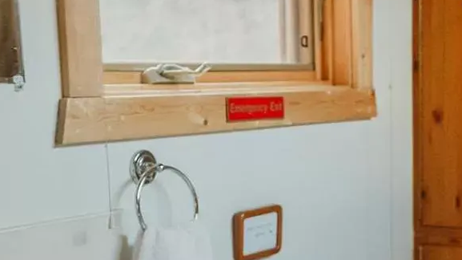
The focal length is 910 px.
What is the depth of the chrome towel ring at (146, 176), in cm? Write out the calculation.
Opposite edges: (131, 158), (147, 226)
Actual size ≈ 13.1 cm
Size in pixels = √((147 − 131)² + (226 − 158)²) = 70 px
Distance = focal length × actual size ÷ size in pixels = 910 × 13.1 ÷ 70 = 170.3 cm
